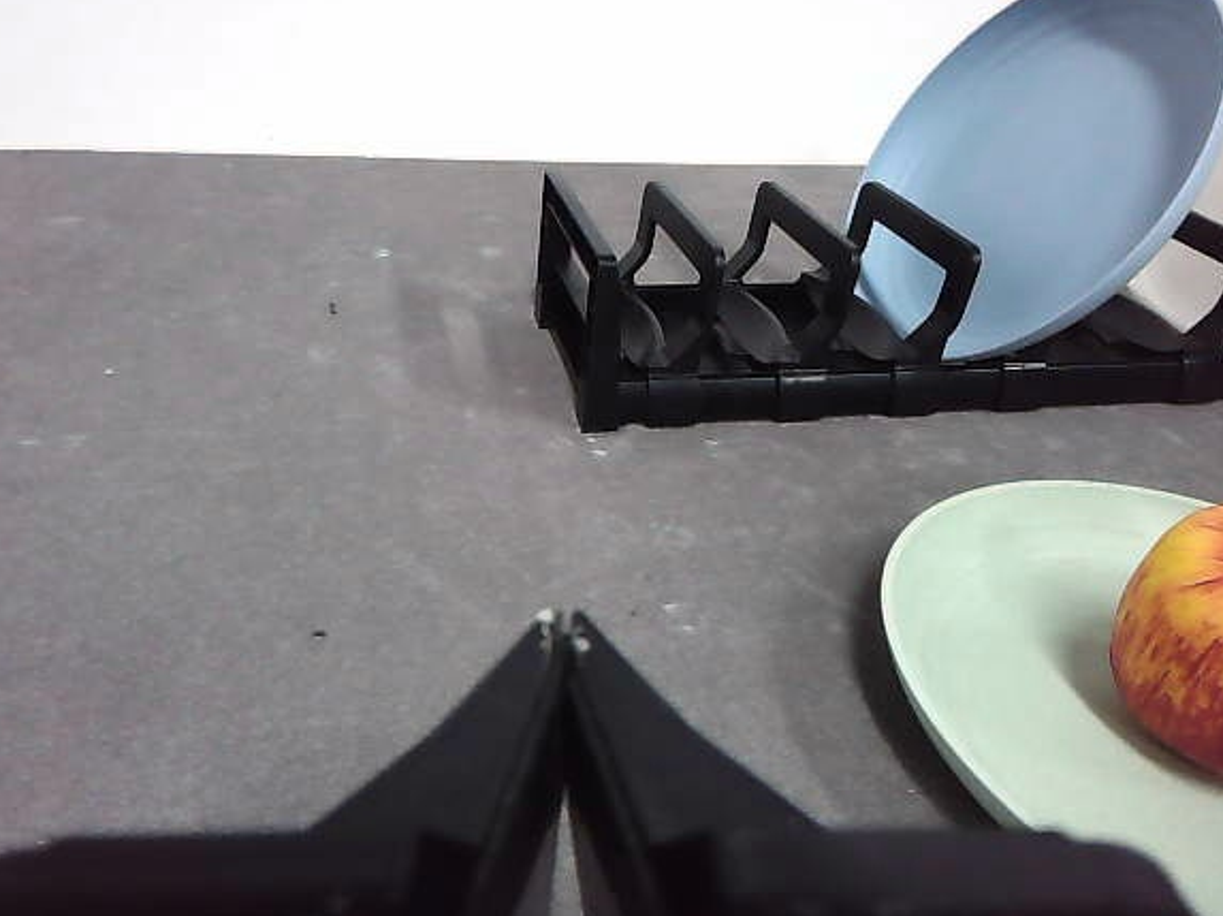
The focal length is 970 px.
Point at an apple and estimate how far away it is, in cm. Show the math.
Location: (1170, 641)
Opposite edges: (1169, 530), (1169, 746)
Span in the image = 746 − 530 = 216 px
Physical span ≈ 6.0 cm
Distance = focal length × physical span ÷ span in the image = 970 × 6.0 ÷ 216 = 26.9 cm
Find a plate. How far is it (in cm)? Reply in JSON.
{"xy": [1004, 581], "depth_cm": 34.2}
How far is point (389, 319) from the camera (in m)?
0.498
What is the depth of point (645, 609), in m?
0.326
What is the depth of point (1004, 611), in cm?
33.2
